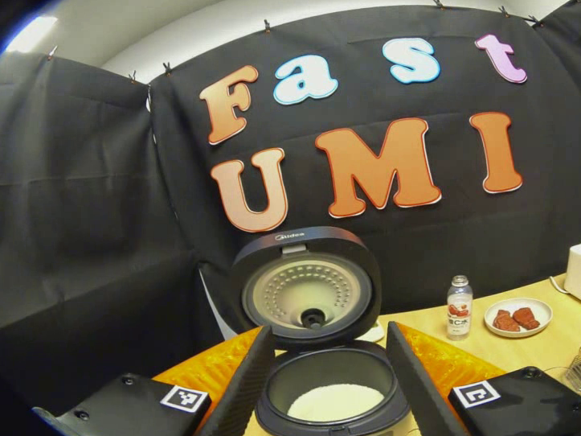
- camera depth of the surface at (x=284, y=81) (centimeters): 79.1
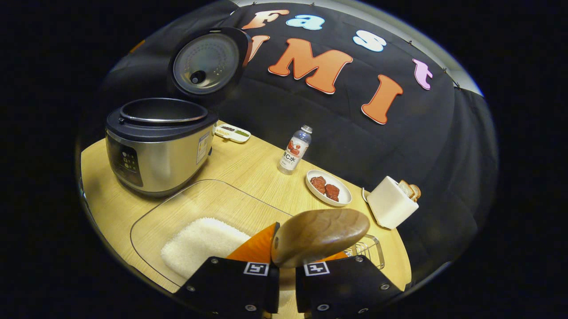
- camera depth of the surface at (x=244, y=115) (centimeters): 71.4
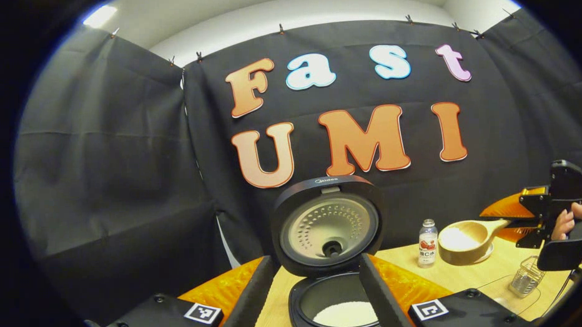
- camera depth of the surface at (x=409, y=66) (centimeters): 69.3
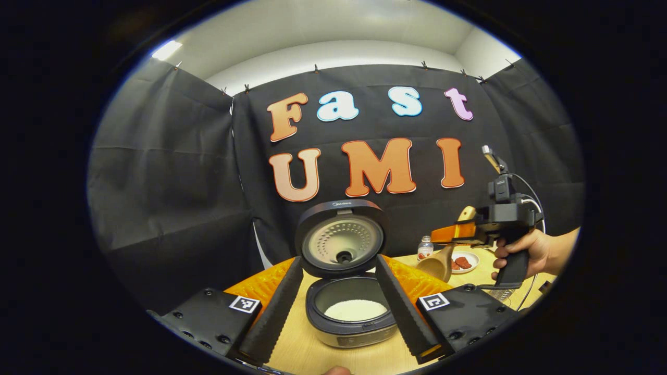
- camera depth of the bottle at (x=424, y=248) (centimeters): 56.1
